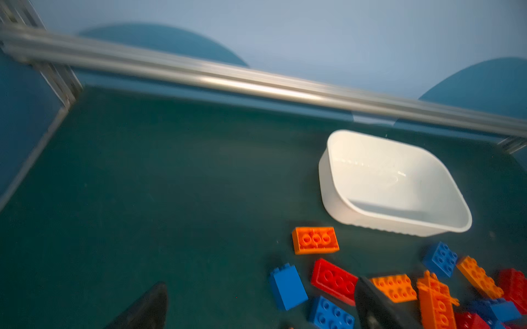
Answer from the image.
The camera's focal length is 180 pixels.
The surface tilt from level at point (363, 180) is 4°.
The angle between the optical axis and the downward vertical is 38°.
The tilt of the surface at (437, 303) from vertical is 87°.
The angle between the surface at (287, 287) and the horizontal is 0°.
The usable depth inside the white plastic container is 61 mm.
